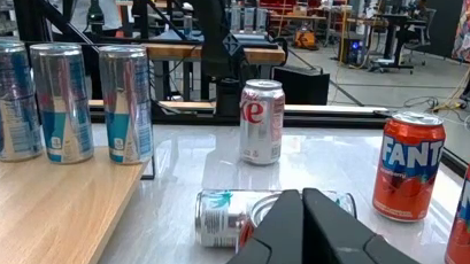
### Would the gripper's fingertips need to travel 20 cm or less in a straight line to reach the red Fanta can @ <413, 146>?
No.

### To get the Diet Coke can @ <261, 98> to the red Fanta can @ <413, 146>, which way does it have to go in the frame: down or up?
Down.

### So in this frame, is the Diet Coke can @ <261, 98> off to the left or the right of the gripper?
Left.

